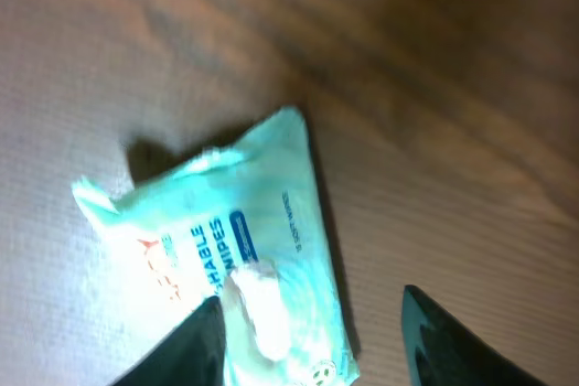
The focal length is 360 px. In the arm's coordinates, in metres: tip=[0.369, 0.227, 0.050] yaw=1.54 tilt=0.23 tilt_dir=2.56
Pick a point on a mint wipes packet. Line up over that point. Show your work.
Mint wipes packet: pixel (222, 224)
Where the gripper would land: (293, 274)
Offset right in the picture: about -0.023 m
Offset up in the picture: about 0.020 m
Picture right, in the arm's axes = (cos(yaw), sin(yaw)) = (cos(1.54), sin(1.54)) = (0.031, 1.000)
Picture up, in the arm's axes = (-sin(yaw), cos(yaw)) = (-1.000, 0.031)
Move = offset right * picture right + offset up * picture up = -0.023 * (0.031, 1.000) + 0.020 * (-1.000, 0.031) = (-0.021, -0.022) m
Goal = tip + move = (0.369, 0.227) + (-0.021, -0.022) = (0.348, 0.205) m
Distance to move = sqrt((-0.021)^2 + (-0.022)^2) = 0.030 m
Lined up before the move (within 0.02 m)? 0.030 >= 0.02, so no
